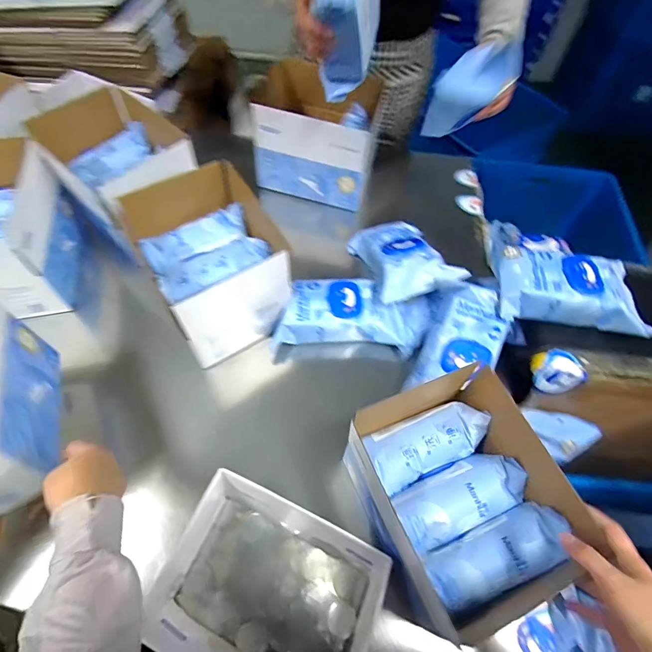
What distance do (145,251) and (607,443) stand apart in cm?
152.6

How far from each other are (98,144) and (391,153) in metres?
0.687

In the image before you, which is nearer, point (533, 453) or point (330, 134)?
point (533, 453)

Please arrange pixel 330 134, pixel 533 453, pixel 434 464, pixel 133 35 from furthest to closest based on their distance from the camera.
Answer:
pixel 133 35 > pixel 330 134 > pixel 434 464 > pixel 533 453

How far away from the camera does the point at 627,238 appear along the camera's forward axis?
4.260ft

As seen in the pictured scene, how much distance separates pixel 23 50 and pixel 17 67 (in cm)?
4.6

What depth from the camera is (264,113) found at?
0.798m

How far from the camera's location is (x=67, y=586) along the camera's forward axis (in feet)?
1.097

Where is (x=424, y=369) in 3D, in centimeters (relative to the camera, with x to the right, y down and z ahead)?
(16.6, 7.4, 67.3)

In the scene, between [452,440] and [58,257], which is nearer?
[452,440]

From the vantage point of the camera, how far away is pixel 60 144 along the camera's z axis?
2.579 ft

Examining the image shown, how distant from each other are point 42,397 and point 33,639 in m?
0.326

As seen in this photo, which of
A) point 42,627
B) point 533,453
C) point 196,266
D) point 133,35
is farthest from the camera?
point 133,35

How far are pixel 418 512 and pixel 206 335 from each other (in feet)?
1.344

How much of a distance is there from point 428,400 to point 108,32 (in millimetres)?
1115

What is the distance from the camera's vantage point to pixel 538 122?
1509 millimetres

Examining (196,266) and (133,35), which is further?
(133,35)

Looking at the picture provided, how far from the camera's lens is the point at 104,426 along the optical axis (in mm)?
752

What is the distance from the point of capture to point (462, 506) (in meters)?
0.516

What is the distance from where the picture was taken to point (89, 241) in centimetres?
89.0

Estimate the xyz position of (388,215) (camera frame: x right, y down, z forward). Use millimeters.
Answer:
(175, -309, 1115)

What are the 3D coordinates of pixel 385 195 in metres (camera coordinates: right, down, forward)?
(0.166, -0.364, 1.106)

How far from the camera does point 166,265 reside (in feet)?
2.357
